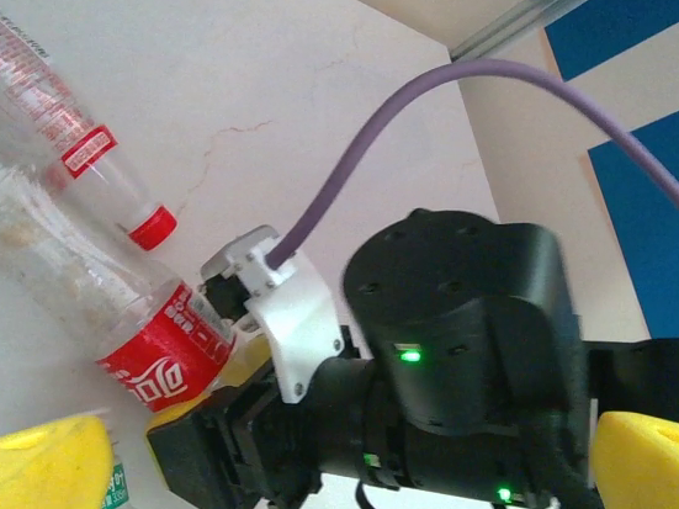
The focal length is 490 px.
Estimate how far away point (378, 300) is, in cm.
15.3
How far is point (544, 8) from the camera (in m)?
0.726
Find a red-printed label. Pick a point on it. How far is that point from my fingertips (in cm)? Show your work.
Where the fingertips would meet: at (350, 439), depth ≈ 9.4 cm
Red-printed label: at (178, 353), depth ≈ 24.8 cm
Ahead = object depth - fingertip depth = 24.8 - 9.4 = 15.4 cm
Right of the fingertips ≈ -8.6 cm
Down from the fingertips ≈ 1.3 cm
Distance = √(ahead² + right² + down²) = √(15.4² + (-8.6)² + 1.3²) = 17.7 cm
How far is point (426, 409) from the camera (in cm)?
16.6
